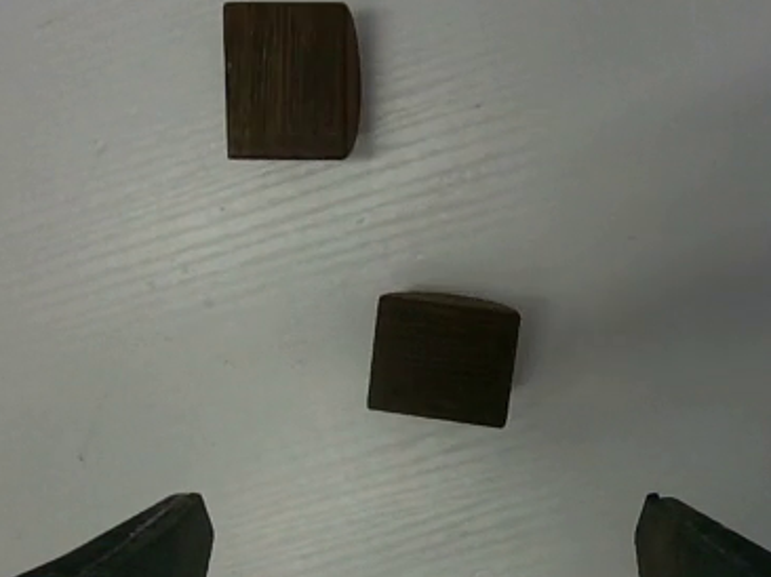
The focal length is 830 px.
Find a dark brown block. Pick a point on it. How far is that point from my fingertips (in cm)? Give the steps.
Where the fingertips would meet: at (418, 515), depth ~ 14.9 cm
Dark brown block: at (291, 53), depth ~ 19.2 cm
Ahead = object depth - fingertip depth = 19.2 - 14.9 = 4.3 cm
Right of the fingertips ~ -2.9 cm
Down from the fingertips ~ -10.1 cm
Total distance = sqrt(ahead**2 + right**2 + down**2) = sqrt(4.3**2 + (-2.9)**2 + (-10.1)**2) = 11.4 cm
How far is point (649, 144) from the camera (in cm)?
20.2
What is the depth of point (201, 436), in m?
0.239
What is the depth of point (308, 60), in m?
0.192
